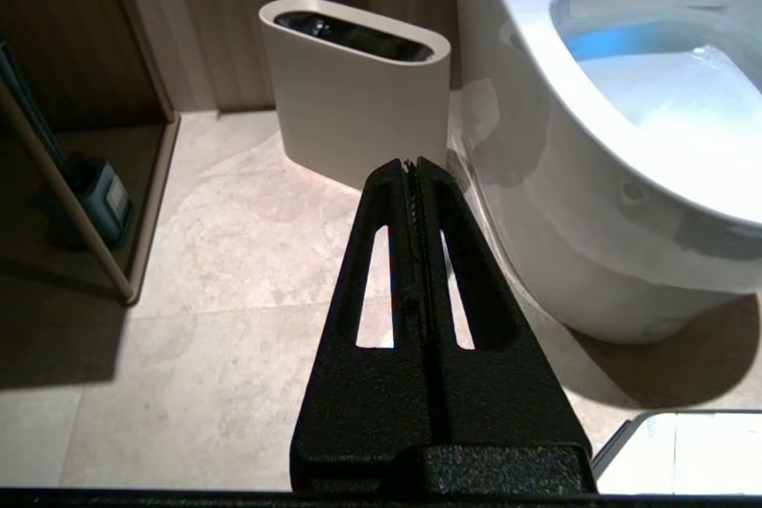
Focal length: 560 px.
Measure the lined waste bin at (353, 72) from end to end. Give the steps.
Physical size ≈ 31.6 cm
Edges: (350, 184), (355, 8)
Size in pixels = √((355 - 350)² + (184 - 8)²) = 176 px
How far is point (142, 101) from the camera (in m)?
1.21
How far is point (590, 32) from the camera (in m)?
0.77
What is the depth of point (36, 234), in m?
1.05
